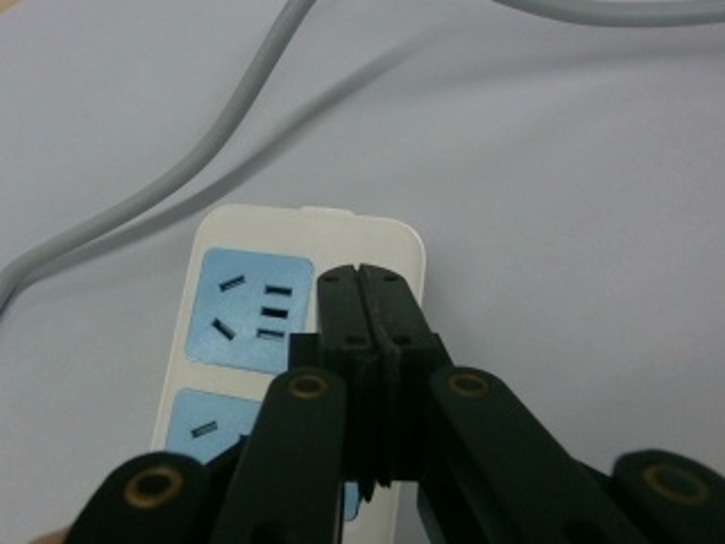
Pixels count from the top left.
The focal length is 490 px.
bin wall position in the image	no bin wall visible
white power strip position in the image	(291, 241)
